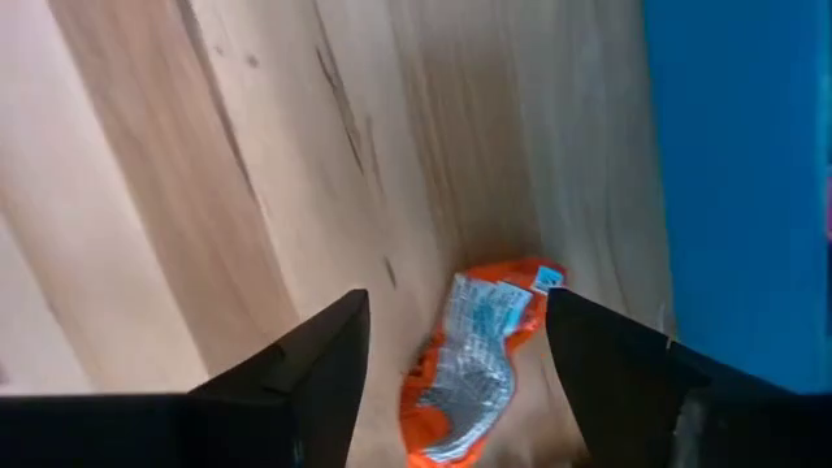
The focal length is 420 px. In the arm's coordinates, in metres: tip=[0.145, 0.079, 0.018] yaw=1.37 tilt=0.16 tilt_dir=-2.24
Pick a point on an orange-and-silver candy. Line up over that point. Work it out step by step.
Orange-and-silver candy: at (471, 354)
Where the gripper would land: (468, 279)
Gap right in the image ~ 0.002 m
Gap up in the image ~ -0.022 m
Image right, in the arm's axes = (cos(yaw), sin(yaw)) = (cos(1.37), sin(1.37)) = (0.199, 0.980)
Image up, in the arm's axes = (-sin(yaw), cos(yaw)) = (-0.980, 0.199)
Move = gap right * image right + gap up * image up = 0.002 * (0.199, 0.980) + (-0.022) * (-0.980, 0.199) = (0.022, -0.002) m
Goal = tip + move = (0.145, 0.079) + (0.022, -0.002) = (0.167, 0.077) m
Distance to move = sqrt(0.022**2 + (-0.002)**2) = 0.022 m
Lined up before the move (within 0.02 m)? 0.022 >= 0.02, so no
